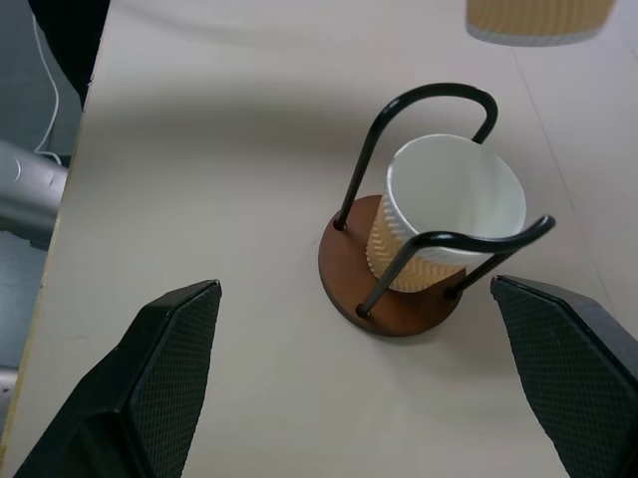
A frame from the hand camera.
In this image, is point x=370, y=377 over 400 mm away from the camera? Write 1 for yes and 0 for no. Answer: 0
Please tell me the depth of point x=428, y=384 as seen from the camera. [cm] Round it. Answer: 25 cm
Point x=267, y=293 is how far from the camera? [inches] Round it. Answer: 10 in
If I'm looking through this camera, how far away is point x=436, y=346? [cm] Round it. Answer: 26 cm
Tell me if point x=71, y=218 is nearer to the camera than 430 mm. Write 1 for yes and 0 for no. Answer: 1
